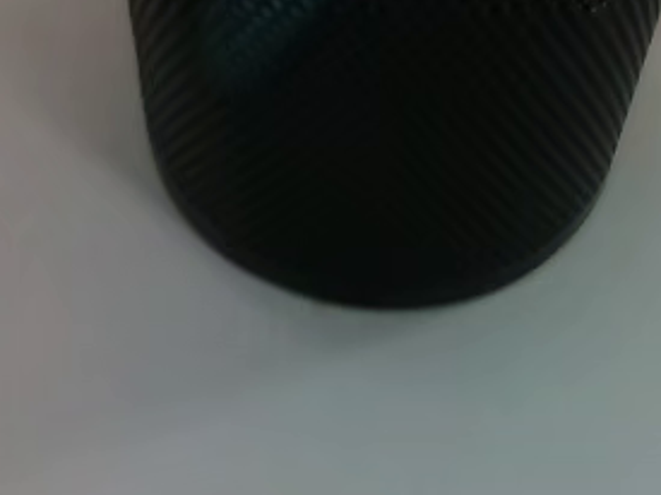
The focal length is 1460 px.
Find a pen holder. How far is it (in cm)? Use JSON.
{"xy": [390, 27], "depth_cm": 18.1}
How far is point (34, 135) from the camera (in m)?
0.239
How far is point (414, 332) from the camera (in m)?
0.232
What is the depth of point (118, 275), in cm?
23.0
